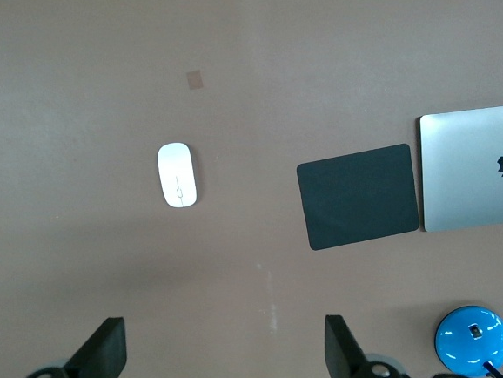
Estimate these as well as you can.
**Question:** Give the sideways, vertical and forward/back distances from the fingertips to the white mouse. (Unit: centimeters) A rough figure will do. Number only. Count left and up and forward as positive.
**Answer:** 12, 9, 42

